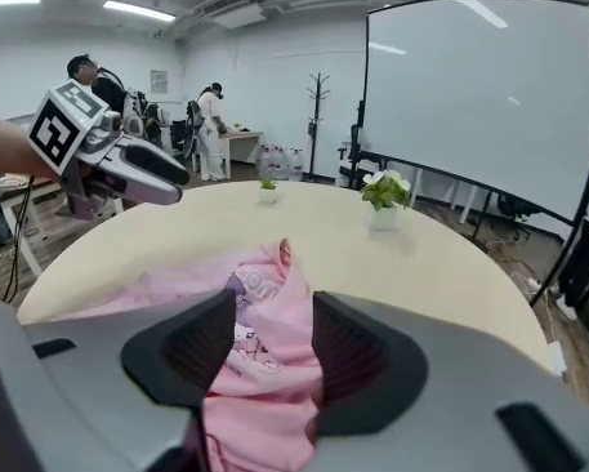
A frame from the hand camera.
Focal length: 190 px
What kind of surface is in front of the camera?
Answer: A pale, rounded tabletop.
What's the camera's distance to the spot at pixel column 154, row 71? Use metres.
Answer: ~2.70m
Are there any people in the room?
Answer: Yes, in the background.
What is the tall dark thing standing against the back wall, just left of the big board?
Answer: It is a coat rack.
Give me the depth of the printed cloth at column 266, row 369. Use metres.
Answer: ~0.19m
